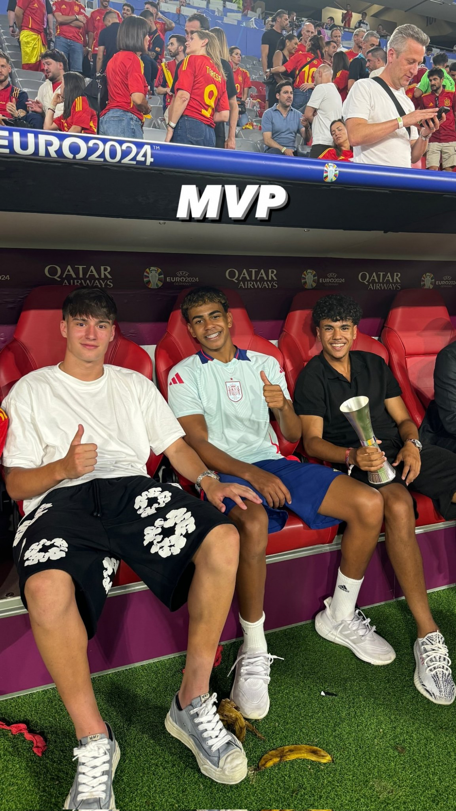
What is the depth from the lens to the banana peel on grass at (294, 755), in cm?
128.7
